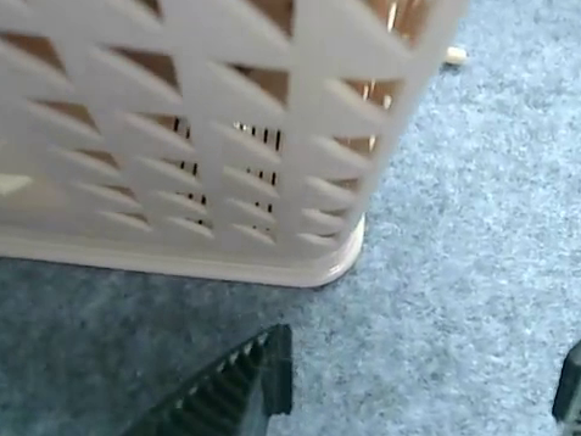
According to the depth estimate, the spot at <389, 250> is 0.178 m from the camera.
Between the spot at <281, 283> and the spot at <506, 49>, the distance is 0.131 m.
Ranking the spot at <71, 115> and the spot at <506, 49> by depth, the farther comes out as the spot at <506, 49>.
